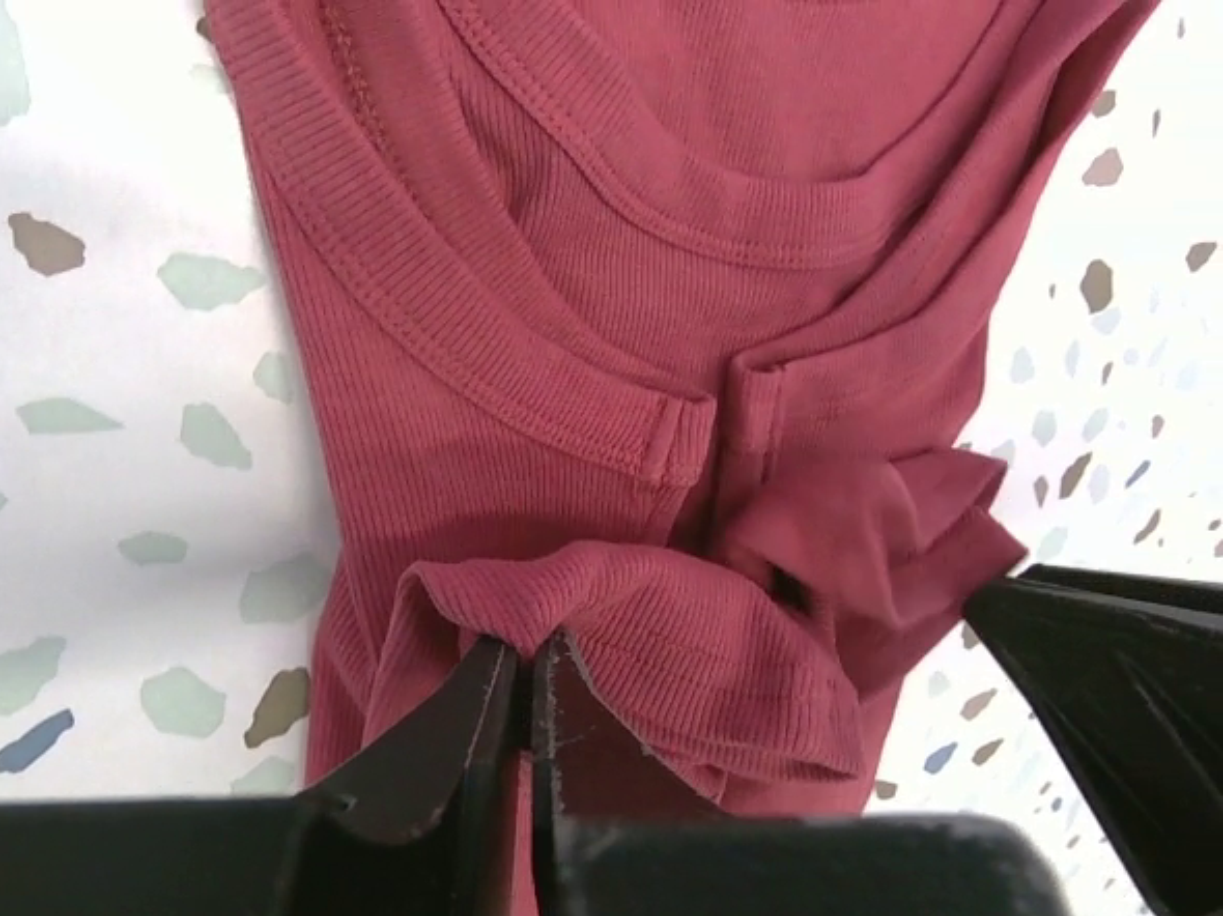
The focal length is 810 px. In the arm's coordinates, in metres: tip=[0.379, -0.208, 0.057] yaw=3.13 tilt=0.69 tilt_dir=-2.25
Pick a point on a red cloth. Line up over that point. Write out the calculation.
Red cloth: at (645, 270)
Spot straight below the gripper: (467, 577)
Offset right in the image: about 0.047 m
Offset up in the image: about 0.064 m
Image right, in the arm's axes = (cos(yaw), sin(yaw)) = (cos(3.13), sin(3.13)) = (-1.000, 0.012)
Image up, in the arm's axes = (-sin(yaw), cos(yaw)) = (-0.012, -1.000)
Move = offset right * image right + offset up * image up = 0.047 * (-1.000, 0.012) + 0.064 * (-0.012, -1.000) = (-0.048, -0.063) m
Goal = tip + move = (0.379, -0.208) + (-0.048, -0.063) = (0.331, -0.271) m
Distance to move = sqrt((-0.048)^2 + (-0.063)^2) = 0.079 m
Lined up already (within 0.02 m)? 0.079 >= 0.02, so no
